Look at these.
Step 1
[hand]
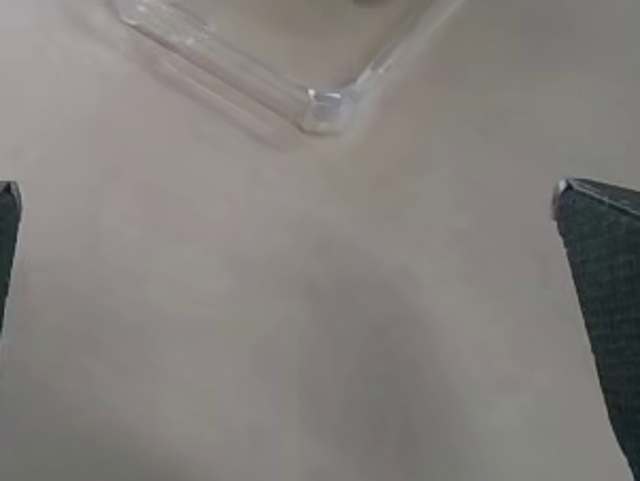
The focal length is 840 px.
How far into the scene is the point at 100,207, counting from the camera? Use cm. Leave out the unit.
14.0
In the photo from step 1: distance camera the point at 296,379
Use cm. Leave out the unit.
13.2
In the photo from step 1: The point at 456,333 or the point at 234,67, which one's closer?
point at 456,333
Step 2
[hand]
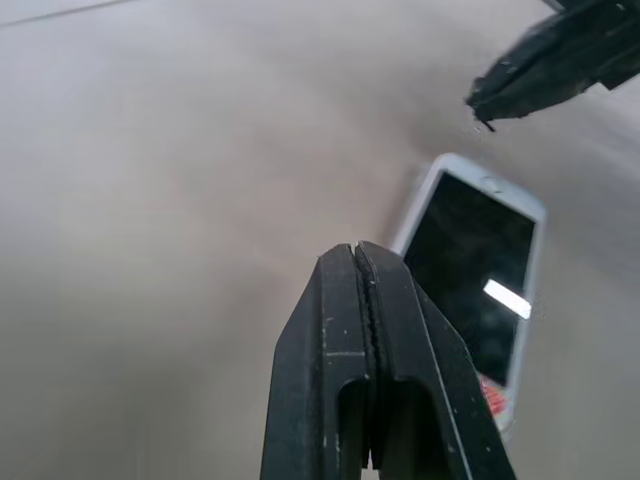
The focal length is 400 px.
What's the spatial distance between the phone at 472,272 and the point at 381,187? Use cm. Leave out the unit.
5.1
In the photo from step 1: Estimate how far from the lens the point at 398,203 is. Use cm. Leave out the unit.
15.6
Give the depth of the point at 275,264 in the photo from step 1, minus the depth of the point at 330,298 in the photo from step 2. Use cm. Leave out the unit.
7.5
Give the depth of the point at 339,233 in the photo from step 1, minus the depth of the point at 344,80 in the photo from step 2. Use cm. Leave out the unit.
-5.7
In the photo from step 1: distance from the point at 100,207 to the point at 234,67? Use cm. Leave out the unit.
4.3
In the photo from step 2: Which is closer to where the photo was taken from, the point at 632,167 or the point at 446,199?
point at 446,199
